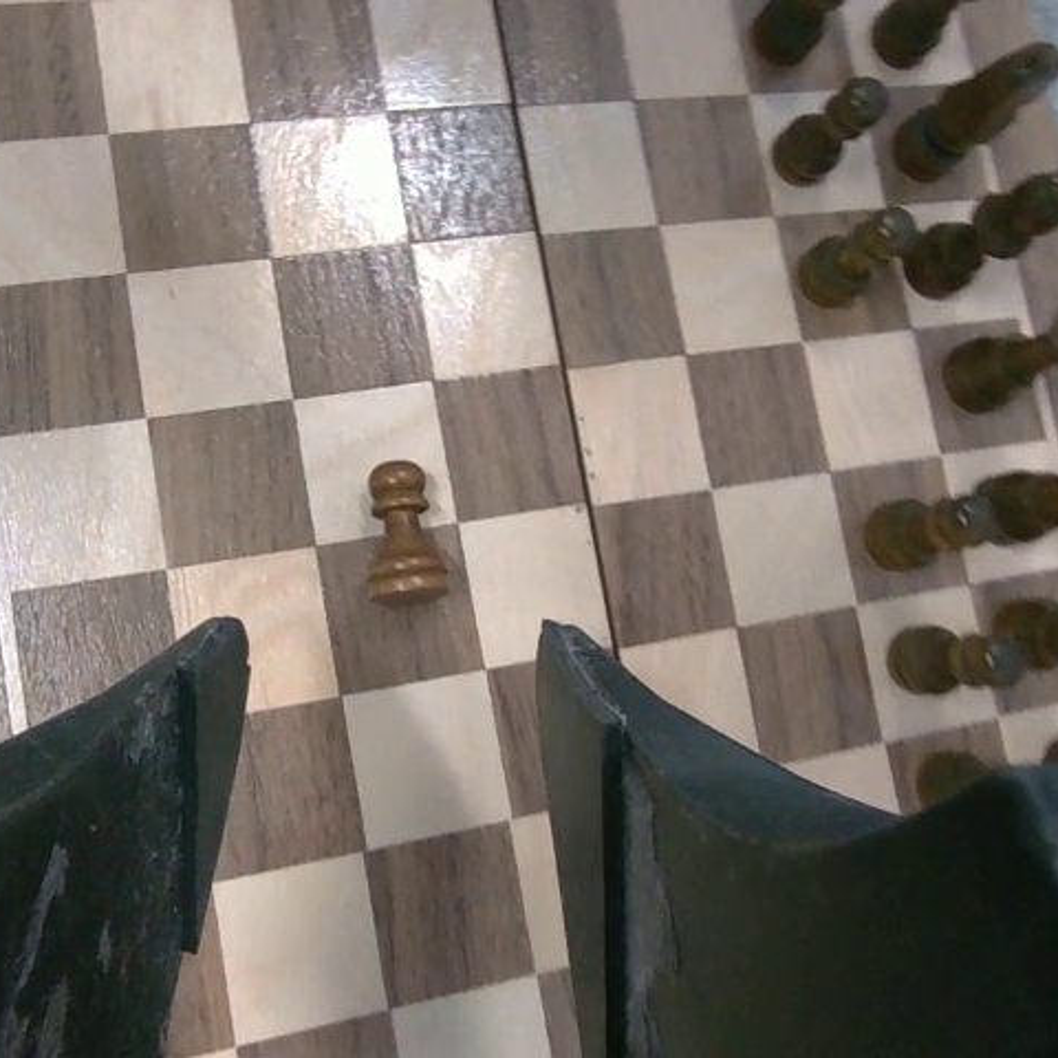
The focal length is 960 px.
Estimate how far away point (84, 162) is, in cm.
19.7
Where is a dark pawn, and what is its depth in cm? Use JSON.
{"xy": [810, 144], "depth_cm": 21.5}
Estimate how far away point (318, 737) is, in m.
0.190
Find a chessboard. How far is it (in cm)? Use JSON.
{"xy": [263, 243], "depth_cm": 20.1}
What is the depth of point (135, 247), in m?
0.197
